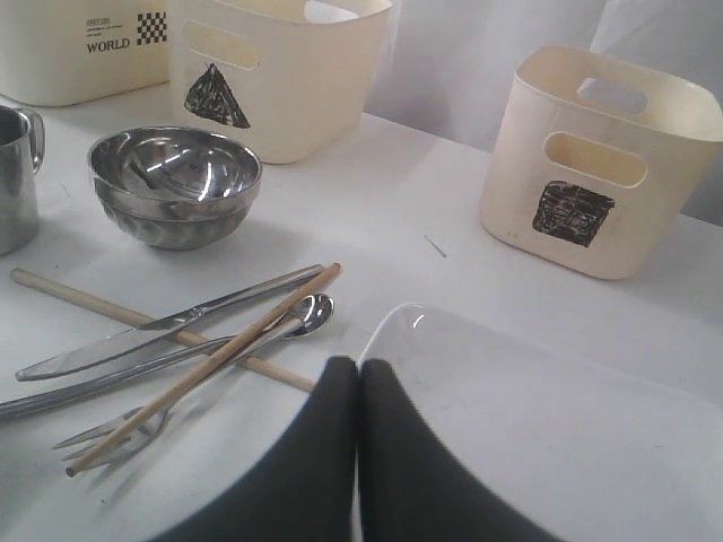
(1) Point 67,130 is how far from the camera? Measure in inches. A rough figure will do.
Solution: 23in from the camera.
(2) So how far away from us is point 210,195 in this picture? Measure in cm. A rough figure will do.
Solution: Roughly 45cm from the viewpoint.
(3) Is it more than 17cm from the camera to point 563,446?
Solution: yes
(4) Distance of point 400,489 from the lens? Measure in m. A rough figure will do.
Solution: Roughly 0.07m from the viewpoint.
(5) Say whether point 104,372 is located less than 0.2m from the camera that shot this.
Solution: no
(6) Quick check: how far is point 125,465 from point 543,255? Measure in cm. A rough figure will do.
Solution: Roughly 37cm.
